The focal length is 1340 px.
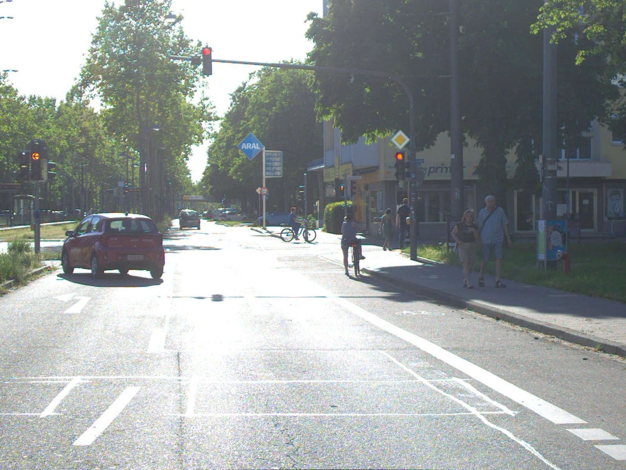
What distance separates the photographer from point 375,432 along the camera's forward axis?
9.14 meters

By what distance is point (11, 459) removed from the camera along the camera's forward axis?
26.5 feet

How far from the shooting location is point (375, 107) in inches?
1673

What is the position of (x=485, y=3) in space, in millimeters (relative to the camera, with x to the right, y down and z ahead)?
(4927, -6552, 38154)

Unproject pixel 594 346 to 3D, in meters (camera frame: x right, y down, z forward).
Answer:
(3.30, 1.29, 15.68)

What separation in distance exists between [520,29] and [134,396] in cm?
3209

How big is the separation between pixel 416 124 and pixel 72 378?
29.9 metres

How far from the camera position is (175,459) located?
8.07m

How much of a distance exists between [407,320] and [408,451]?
10.9 m

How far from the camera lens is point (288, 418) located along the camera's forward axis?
9716 mm

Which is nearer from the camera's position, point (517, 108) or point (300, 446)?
point (300, 446)

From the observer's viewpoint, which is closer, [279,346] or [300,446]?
[300,446]

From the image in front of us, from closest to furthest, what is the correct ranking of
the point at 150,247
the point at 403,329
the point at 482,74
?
the point at 403,329, the point at 150,247, the point at 482,74

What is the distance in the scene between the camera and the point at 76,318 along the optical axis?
1913cm

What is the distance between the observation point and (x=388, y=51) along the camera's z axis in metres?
39.5

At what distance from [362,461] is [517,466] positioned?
0.93 meters

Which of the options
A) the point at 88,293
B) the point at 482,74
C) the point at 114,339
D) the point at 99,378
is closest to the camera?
the point at 99,378

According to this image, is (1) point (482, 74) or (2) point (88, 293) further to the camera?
(1) point (482, 74)

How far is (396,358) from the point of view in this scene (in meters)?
13.9

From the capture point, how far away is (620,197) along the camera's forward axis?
71999 mm

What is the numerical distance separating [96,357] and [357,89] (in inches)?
1117

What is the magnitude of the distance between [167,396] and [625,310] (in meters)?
9.88

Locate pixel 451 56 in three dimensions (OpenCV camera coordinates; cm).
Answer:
(425, -544, 4105)
